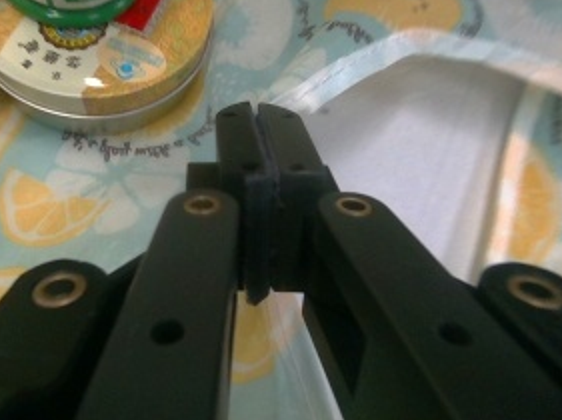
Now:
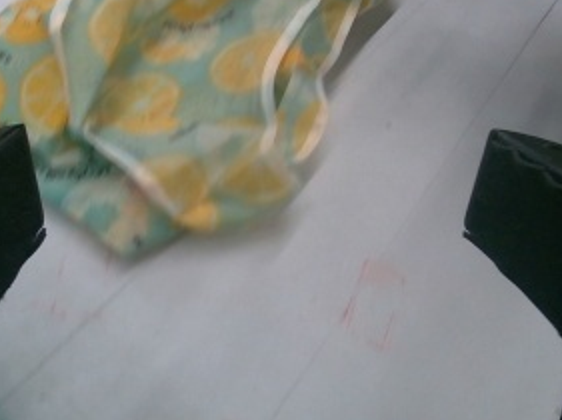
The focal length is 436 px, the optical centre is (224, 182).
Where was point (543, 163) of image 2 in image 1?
on the gripper
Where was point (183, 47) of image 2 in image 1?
out of view
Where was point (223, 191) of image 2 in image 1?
out of view
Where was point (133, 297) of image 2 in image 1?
out of view
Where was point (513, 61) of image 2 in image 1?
out of view
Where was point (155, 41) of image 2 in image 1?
out of view
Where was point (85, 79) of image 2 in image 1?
out of view
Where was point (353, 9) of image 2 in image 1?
out of view
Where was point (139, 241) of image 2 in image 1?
out of view
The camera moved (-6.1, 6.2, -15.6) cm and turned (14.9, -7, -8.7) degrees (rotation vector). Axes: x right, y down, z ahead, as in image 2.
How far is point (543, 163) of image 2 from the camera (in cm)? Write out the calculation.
In image 1: it moves with the camera, so can't triangulate
Depth: about 7.1 cm
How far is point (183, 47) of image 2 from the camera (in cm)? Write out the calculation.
In image 1: out of view, so can't triangulate
Depth: about 28.0 cm
